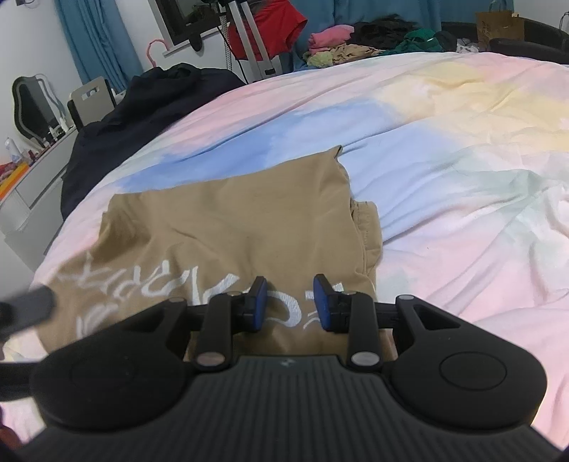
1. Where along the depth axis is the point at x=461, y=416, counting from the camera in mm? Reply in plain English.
The camera is separated from the point at x=461, y=416 by 34 millimeters.
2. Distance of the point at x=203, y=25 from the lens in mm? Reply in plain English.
The distance between the lens and the point at x=203, y=25 is 1377 millimeters.
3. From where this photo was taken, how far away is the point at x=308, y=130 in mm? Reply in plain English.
The point at x=308, y=130 sits 330 millimeters from the camera.
